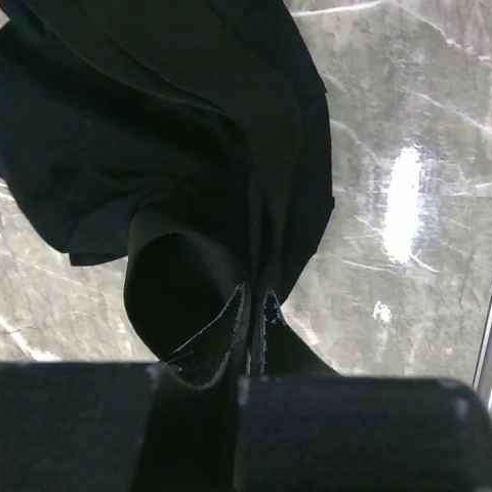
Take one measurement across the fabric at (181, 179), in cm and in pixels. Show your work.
Physical size ≈ 16.5 cm
Edges: (5, 179), (330, 179)
Apparent size = 330 - 5 = 325 px
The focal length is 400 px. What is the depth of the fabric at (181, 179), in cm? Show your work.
Depth = focal length * physical size / apparent size = 400 * 16.5 / 325 = 20.3 cm
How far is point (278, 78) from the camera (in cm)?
18.2
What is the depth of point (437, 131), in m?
0.19
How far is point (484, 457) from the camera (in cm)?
3.0
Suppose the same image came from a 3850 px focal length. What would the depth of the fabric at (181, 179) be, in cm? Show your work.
Depth = focal length * physical size / apparent size = 3850 * 16.5 / 325 = 195.5 cm
